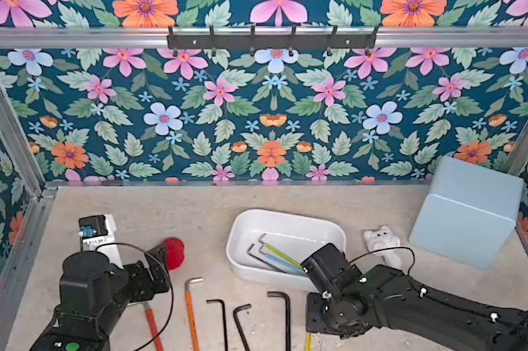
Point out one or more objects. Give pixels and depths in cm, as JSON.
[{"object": "medium black hex key", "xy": [248, 347], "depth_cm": 95.2}, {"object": "small silver hex key", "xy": [248, 251], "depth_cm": 109.6}, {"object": "thin black hex key", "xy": [208, 300], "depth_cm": 101.7}, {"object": "red plush apple", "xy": [173, 246], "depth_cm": 109.6}, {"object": "black hook rail", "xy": [333, 41], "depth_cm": 93.8}, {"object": "orange handled hex key", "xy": [195, 279], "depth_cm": 105.0}]
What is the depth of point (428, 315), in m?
0.583
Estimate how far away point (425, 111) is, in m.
1.112
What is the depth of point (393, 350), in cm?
95.0
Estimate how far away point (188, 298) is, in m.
1.024
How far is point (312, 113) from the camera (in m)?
1.115
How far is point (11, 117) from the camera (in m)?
1.098
